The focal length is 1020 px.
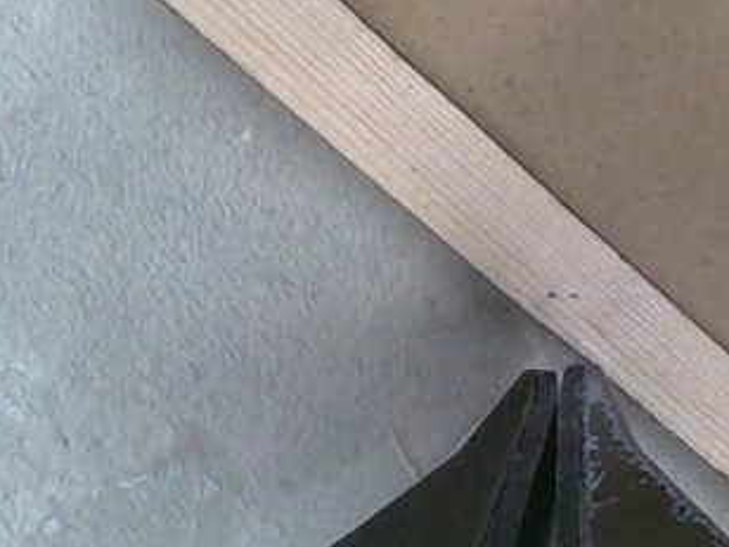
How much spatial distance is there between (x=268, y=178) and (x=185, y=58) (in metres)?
0.020

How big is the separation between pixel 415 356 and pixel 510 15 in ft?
0.177

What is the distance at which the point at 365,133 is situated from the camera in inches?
5.47

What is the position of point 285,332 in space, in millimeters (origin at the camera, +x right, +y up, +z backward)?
(-11, -9, -158)

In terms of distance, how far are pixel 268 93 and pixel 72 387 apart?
50 millimetres

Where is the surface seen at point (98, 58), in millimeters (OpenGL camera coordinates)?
(-35, 29, -147)

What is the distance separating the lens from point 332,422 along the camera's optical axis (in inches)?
6.35

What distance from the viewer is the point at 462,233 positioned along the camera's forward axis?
0.142m

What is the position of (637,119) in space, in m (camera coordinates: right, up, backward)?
(0.040, 0.023, -0.147)

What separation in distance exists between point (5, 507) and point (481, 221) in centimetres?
7.7

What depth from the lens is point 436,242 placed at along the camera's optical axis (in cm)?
15.8

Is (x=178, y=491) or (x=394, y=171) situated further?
(x=178, y=491)

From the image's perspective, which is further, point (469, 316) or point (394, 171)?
point (469, 316)

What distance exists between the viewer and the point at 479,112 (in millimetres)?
144

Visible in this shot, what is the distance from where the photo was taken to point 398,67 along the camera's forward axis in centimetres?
13.9

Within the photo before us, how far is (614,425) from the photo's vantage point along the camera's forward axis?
0.115 metres

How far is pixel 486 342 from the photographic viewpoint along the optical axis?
0.161 meters

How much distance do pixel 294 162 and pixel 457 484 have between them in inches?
2.67

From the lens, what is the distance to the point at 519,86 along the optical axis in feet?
0.472

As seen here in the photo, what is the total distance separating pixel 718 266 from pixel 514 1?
52 millimetres
